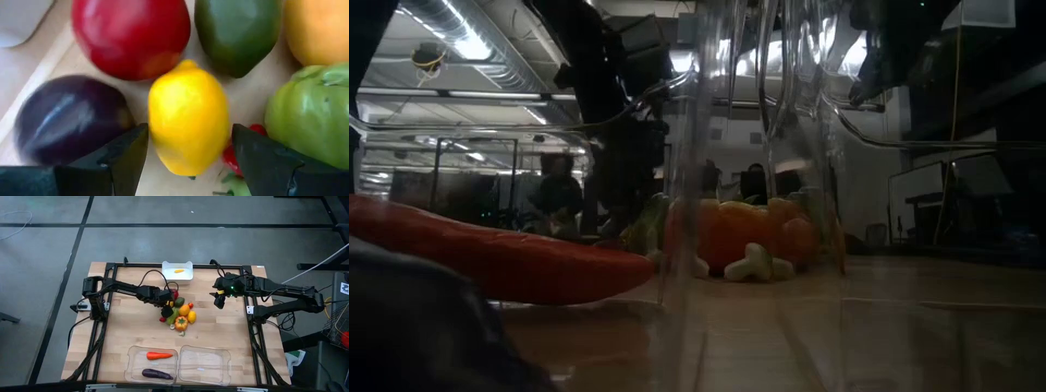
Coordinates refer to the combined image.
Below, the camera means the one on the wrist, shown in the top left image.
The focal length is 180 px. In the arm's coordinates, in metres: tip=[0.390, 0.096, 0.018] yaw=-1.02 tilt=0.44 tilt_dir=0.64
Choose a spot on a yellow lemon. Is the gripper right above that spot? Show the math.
Yellow lemon: at (187, 125)
Spot straight below the gripper: (192, 130)
Error right in the picture ≈ -0.003 m
Error up in the picture ≈ 0.004 m
Picture right, in the arm's axes = (cos(yaw), sin(yaw)) = (cos(-1.02), sin(-1.02)) = (0.523, -0.852)
Picture up, in the arm's axes = (-sin(yaw), cos(yaw)) = (0.852, 0.523)
Move = error right × picture right + error up × picture up = -0.003 × (0.523, -0.852) + 0.004 × (0.852, 0.523) = (0.002, 0.005) m
Target = tip + move = (0.390, 0.096) + (0.002, 0.005) = (0.392, 0.101) m
Length of the move = √(0.002² + 0.005²) = 0.005 m
Lined up (within 0.02 m)? 0.005 < 0.02, so yes
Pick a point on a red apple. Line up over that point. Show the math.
Red apple: at (130, 35)
Spot straight below the gripper: (192, 130)
Error right in the picture ≈ -0.031 m
Error up in the picture ≈ 0.049 m
Picture right, in the arm's axes = (cos(yaw), sin(yaw)) = (cos(-1.02), sin(-1.02)) = (0.523, -0.852)
Picture up, in the arm's axes = (-sin(yaw), cos(yaw)) = (0.852, 0.523)
Move = error right × picture right + error up × picture up = -0.031 × (0.523, -0.852) + 0.049 × (0.852, 0.523) = (0.026, 0.052) m
Target = tip + move = (0.390, 0.096) + (0.026, 0.052) = (0.416, 0.148) m
Length of the move = √(0.026² + 0.052²) = 0.058 m
Lined up before moving (within 0.02 m)? 0.058 ≥ 0.02, so no
